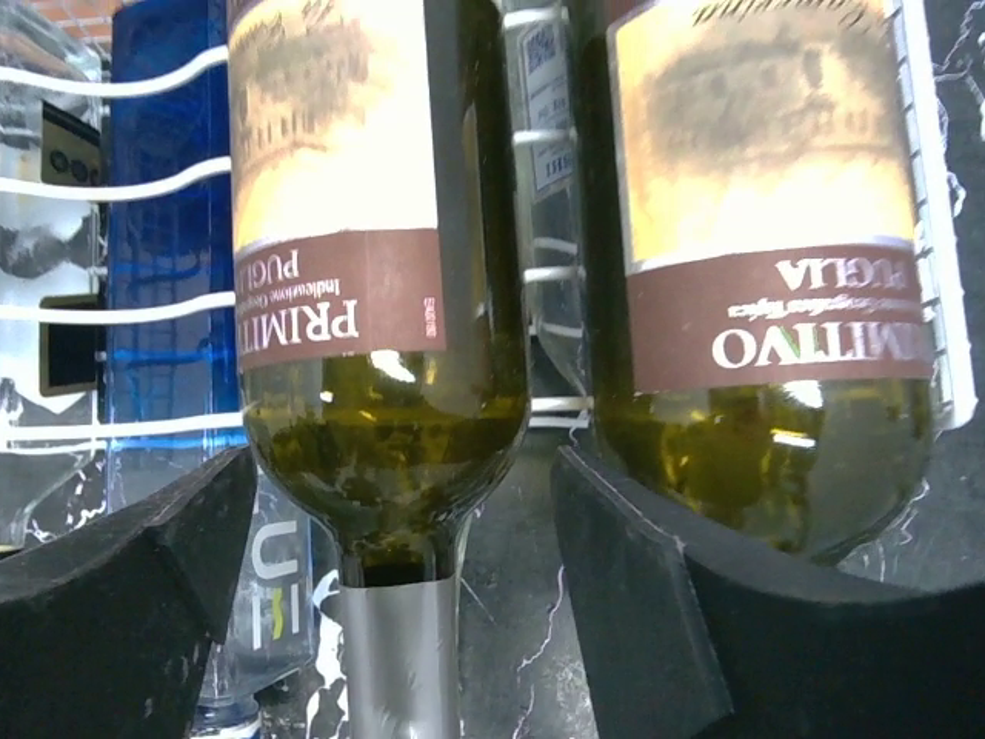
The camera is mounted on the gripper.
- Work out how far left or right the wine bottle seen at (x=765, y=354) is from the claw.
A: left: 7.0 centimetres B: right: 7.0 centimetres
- B
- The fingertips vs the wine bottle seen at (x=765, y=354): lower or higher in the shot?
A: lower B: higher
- A
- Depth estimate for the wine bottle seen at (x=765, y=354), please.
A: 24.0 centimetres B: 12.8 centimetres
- B
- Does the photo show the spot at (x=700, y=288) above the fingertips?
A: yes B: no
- A
